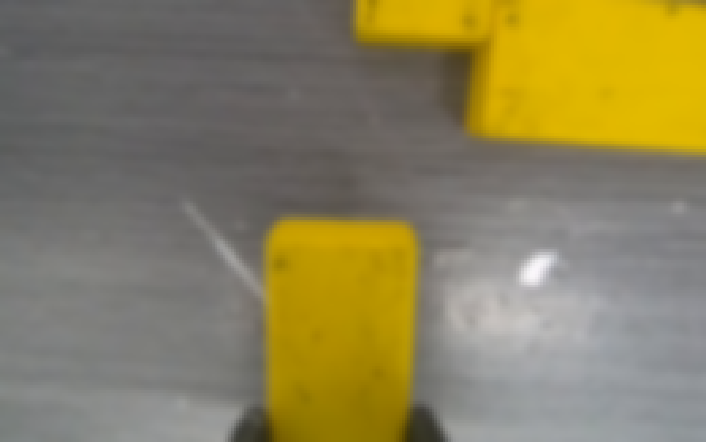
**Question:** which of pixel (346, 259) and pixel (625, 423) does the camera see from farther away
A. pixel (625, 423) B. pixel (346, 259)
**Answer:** A. pixel (625, 423)

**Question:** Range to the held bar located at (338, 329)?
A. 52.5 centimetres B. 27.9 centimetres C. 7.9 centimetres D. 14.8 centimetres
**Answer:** C. 7.9 centimetres

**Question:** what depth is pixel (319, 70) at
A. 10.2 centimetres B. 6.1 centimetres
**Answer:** A. 10.2 centimetres

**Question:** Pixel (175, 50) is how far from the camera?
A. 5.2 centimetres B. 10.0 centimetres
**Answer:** B. 10.0 centimetres

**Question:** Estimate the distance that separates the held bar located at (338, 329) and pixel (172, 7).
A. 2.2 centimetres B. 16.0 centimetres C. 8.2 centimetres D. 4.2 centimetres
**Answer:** C. 8.2 centimetres

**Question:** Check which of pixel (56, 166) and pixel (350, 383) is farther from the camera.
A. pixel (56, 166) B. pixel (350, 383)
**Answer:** A. pixel (56, 166)

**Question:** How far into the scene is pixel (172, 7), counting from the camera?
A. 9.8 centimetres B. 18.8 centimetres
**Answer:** A. 9.8 centimetres

